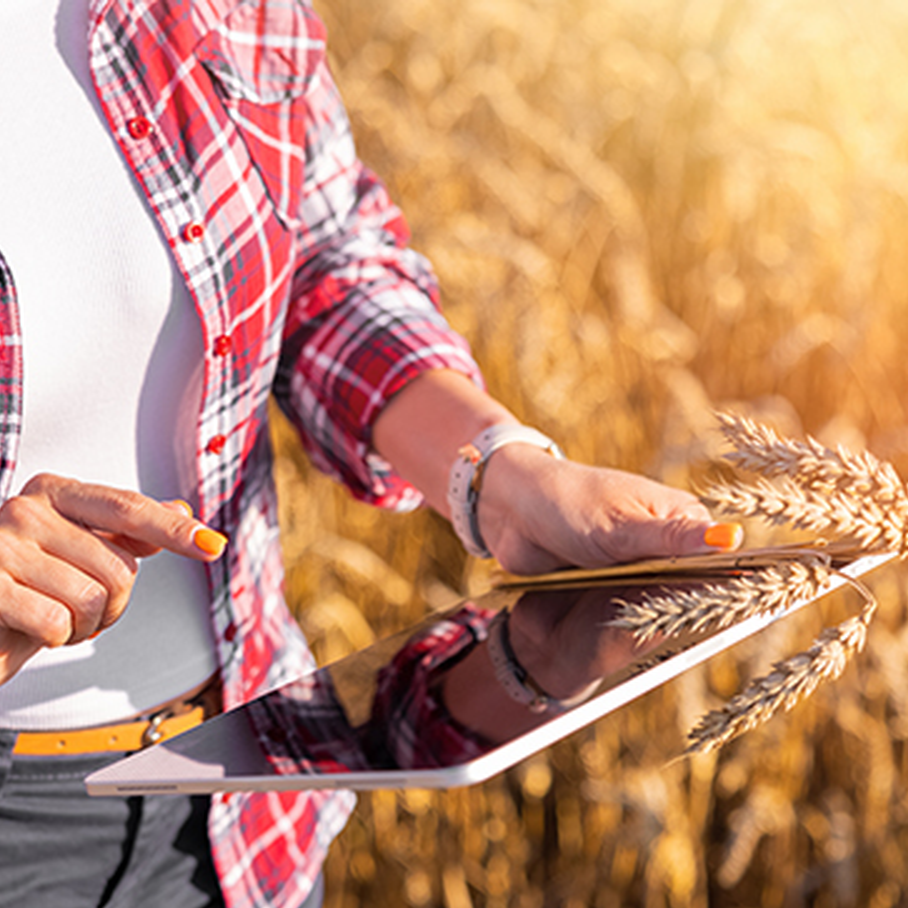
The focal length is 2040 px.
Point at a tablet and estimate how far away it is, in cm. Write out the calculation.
Position in the image: (461, 689)
Endpoints: (93, 794), (881, 554)
Span in the image = sqrt((881 - 93)^2 + (794 - 554)^2) = 824 px
True span ≈ 28.1 cm
Distance = focal length * true span / span in the image = 2040 * 28.1 / 824 = 69.6 cm
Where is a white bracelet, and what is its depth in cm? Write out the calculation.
Position in the image: (474, 479)
Endpoints: (454, 529), (514, 426)
Span in the image = sqrt((514 - 454)^2 + (529 - 426)^2) = 119 px
True span ≈ 4.7 cm
Distance = focal length * true span / span in the image = 2040 * 4.7 / 119 = 80.6 cm
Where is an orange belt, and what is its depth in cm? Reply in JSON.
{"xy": [91, 734], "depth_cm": 79.5}
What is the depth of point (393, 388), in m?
0.837
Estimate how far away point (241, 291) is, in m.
0.780
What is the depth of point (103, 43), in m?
0.748
